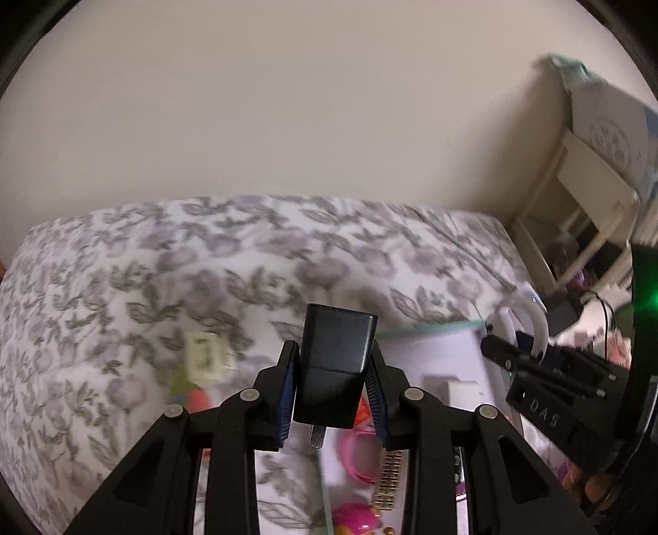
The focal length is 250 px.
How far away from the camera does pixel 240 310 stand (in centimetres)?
28.0

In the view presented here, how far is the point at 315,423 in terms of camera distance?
0.319 ft

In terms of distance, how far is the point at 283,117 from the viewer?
0.317 metres

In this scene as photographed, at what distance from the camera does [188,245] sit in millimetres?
325

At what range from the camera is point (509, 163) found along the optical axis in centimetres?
37.9

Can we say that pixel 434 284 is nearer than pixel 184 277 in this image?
No

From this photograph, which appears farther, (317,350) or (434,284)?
(434,284)

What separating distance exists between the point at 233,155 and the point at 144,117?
7.38 inches

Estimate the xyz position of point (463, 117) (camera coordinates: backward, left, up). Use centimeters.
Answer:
(-31.8, -23.2, 28.3)

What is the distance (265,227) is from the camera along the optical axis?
35.8cm

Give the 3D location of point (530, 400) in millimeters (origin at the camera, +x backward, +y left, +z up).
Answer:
(-84, -100, -58)

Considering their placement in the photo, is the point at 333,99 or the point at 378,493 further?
the point at 333,99

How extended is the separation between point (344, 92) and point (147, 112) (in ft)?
1.055

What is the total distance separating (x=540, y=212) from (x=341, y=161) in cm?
51.3

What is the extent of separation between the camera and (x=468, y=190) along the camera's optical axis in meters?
0.433

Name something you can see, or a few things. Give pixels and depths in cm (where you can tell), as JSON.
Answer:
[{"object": "cream connector", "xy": [205, 356], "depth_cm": 22.0}, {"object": "black plug-in charger block", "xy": [335, 364], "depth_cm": 9.7}, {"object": "pink ring", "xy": [362, 457]}]

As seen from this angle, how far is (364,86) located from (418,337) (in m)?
0.355

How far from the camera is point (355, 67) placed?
0.263m
